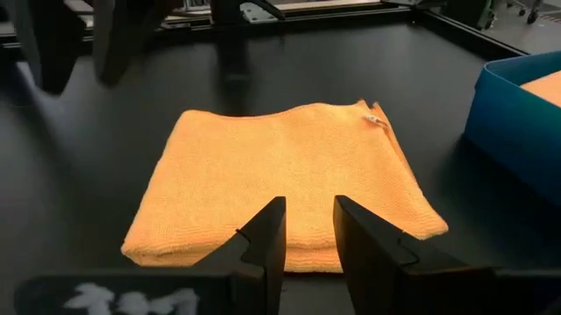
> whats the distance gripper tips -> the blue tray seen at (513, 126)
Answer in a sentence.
Measured from the fingertips, the blue tray seen at (513, 126) is 20.7 centimetres away.
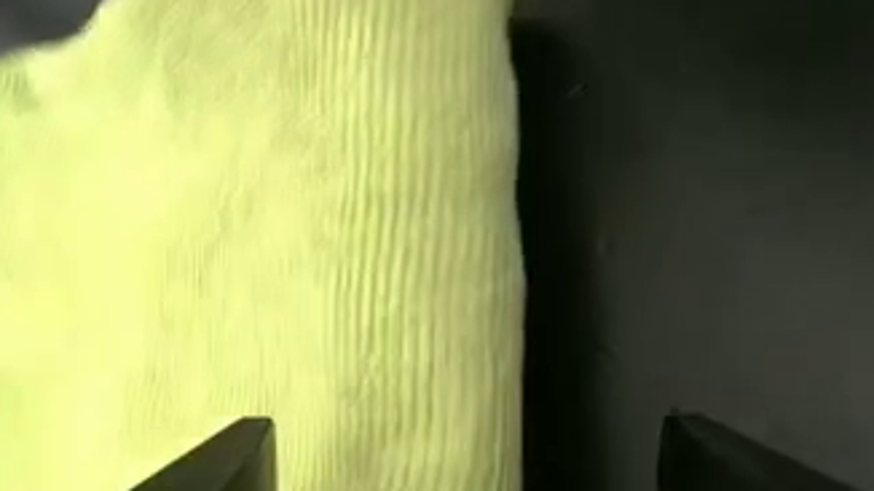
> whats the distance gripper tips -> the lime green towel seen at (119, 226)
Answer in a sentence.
Measured from the fingertips, the lime green towel seen at (119, 226) is 9.7 centimetres away.
